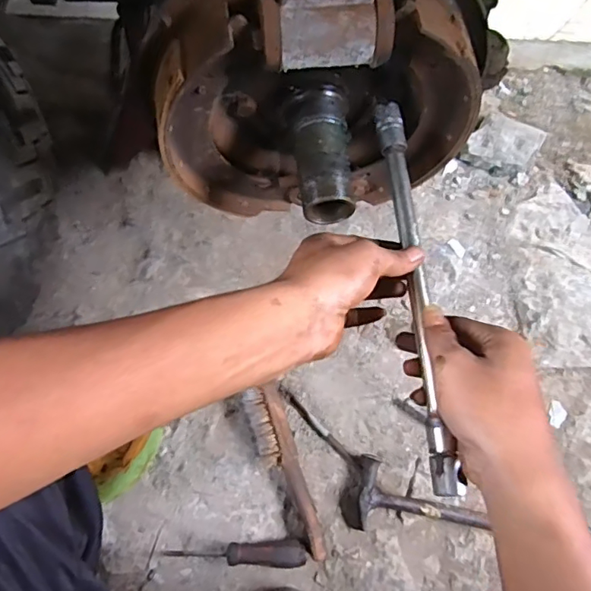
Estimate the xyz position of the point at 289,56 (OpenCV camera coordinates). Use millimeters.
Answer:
(-4, -152, 335)

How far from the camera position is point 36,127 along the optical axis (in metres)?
0.687

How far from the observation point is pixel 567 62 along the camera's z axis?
0.950m

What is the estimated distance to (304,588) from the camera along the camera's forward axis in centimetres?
64.4

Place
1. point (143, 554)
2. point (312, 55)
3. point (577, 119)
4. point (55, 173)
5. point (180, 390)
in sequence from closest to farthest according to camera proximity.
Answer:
point (180, 390), point (312, 55), point (143, 554), point (55, 173), point (577, 119)

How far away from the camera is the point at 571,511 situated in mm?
269

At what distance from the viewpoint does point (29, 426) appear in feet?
0.795

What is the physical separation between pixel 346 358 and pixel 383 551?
0.848 ft

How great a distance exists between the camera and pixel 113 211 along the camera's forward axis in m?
0.817

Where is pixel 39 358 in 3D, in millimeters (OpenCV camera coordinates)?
(-126, 31, 258)

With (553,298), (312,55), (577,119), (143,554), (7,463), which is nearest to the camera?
(7,463)

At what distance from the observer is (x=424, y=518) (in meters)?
0.687

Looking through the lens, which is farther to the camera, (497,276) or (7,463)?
(497,276)

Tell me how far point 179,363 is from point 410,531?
0.527 meters

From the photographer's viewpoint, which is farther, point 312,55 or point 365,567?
point 365,567

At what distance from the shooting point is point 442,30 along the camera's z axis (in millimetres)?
345

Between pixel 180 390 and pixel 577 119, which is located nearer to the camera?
pixel 180 390

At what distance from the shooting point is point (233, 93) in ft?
1.384

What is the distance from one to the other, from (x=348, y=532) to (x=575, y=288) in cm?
49.5

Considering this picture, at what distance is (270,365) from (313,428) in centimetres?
42.8

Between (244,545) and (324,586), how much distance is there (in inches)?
4.36

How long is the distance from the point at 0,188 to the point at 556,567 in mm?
630

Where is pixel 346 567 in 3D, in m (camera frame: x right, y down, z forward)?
(0.063, 0.336, 0.650)
